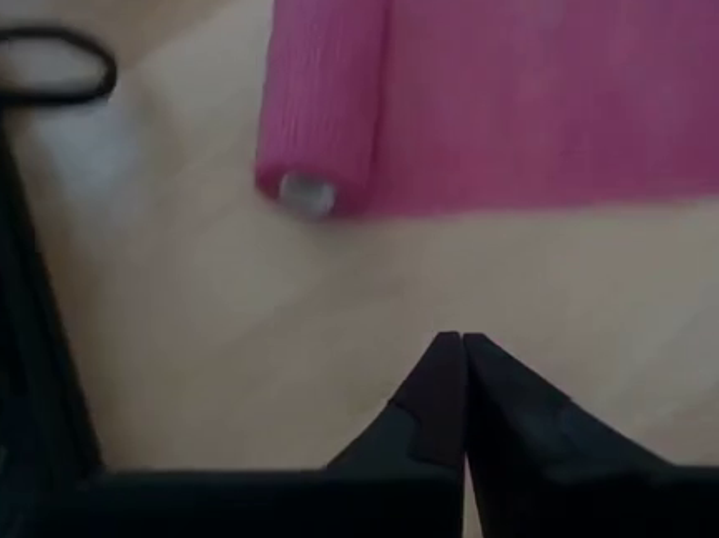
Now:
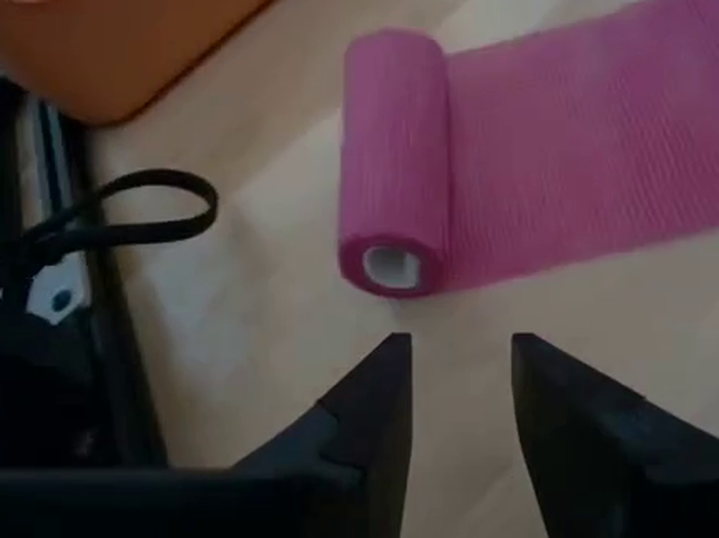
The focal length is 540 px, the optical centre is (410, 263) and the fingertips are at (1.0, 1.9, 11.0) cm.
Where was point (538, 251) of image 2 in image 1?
[452, 194]
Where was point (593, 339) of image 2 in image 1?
[486, 291]
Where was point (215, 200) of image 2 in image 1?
[114, 67]
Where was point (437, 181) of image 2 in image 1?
[364, 109]
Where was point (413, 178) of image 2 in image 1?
[340, 105]
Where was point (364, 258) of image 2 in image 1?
[281, 181]
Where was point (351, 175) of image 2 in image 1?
[275, 96]
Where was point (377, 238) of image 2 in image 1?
[297, 166]
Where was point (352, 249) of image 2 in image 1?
[268, 173]
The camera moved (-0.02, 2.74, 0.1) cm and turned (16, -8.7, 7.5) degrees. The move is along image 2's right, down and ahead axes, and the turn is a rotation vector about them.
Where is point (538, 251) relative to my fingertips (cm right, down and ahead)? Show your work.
In image 1: (452, 194)
Lens distortion: small
With the camera's turn undone = (452, 194) rotated by (-16, 8.7, -7.5) degrees = (537, 335)
Shift in y = 335 − 251 = 84 px
Pixels from centre = 335 − 263 = 72 px
Depth = (focal length × move down − pixels from centre × move ahead) / shift = (540 × 2.74 − 72 × 0.1) / 84 = (1479.6 − 7.2) / 84 = 1472.4 / 84 = 17.5 cm
Right of the camera = (x − centre x) × depth / focal length = (538 − 410) × 17.5 / 540 = 4.1 cm
Down from the camera = (y − centre y) × depth / focal length = (251 − 263) × 17.5 / 540 = -0.4 cm
Offset = (right, down, depth) − fingertips = (4.1, -0.4, 17.5) − (1.0, 1.9, 11.0) = (3.1, -2.3, 6.5) cm
Between the fingers? no
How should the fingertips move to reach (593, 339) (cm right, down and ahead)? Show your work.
In image 1: (486, 291)
Lens distortion: small
With the camera's turn undone = (486, 291) rotated by (-16, 8.7, -7.5) degrees = (593, 435)
Shift in y = 435 − 339 = 96 px
Pixels from centre = 435 − 263 = 172 px
Depth = (focal length × move down − pixels from centre × move ahead) / shift = (540 × 2.74 − 172 × 0.1) / 96 = (1479.6 − 17.2) / 96 = 1462.4 / 96 = 15.2 cm
Right of the camera = (x − centre x) × depth / focal length = (593 − 410) × 15.2 / 540 = 5.2 cm
Down from the camera = (y − centre y) × depth / focal length = (339 − 263) × 15.2 / 540 = 2.1 cm
Offset = (right, down, depth) − fingertips = (5.2, 2.1, 15.2) − (1.0, 1.9, 11.0) = (4.2, 0.2, 4.2) cm
Between the fingers? no
